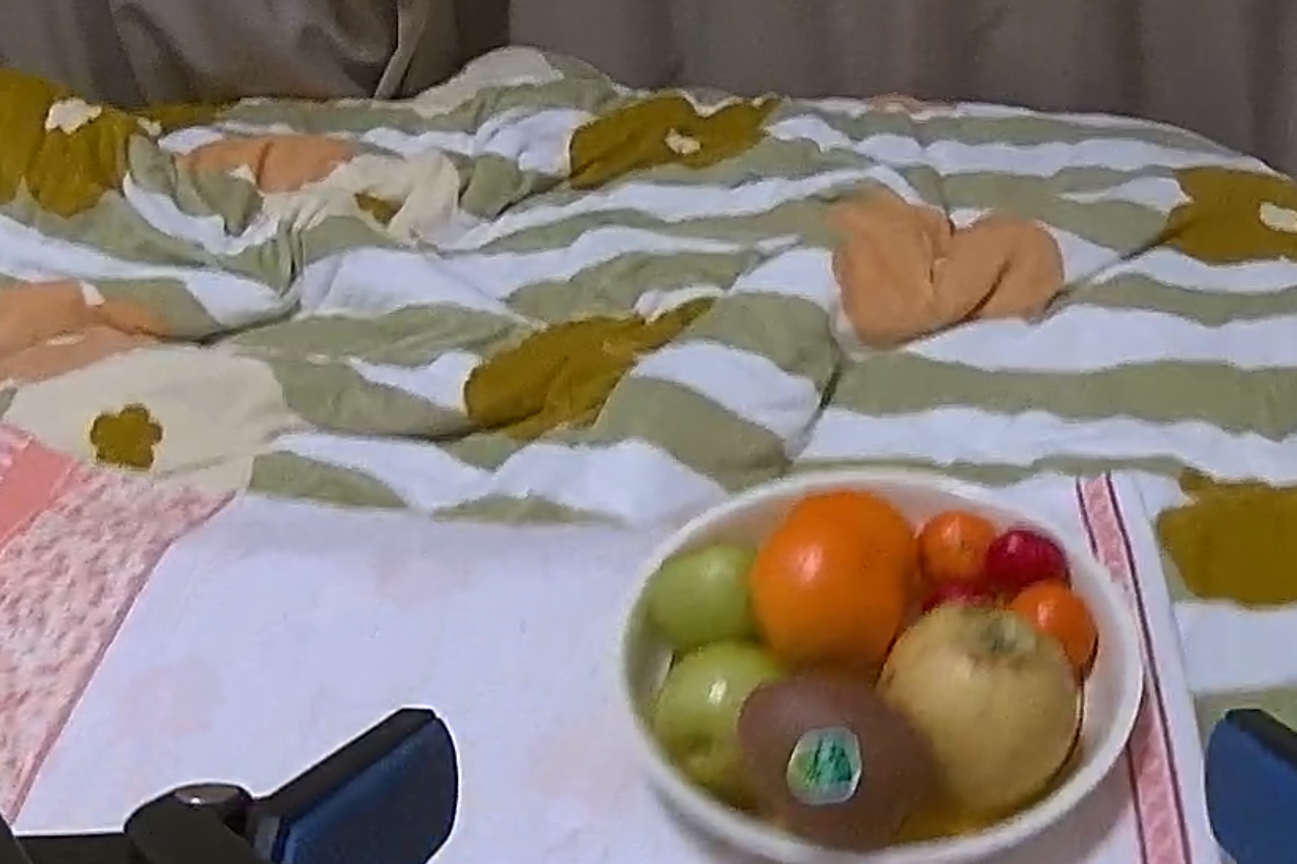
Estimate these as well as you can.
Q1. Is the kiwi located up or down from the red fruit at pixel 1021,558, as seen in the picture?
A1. Down

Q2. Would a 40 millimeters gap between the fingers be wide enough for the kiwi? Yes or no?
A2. No

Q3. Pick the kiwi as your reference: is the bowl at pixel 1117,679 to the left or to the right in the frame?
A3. Right

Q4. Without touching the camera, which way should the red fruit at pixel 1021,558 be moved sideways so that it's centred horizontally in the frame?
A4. Left

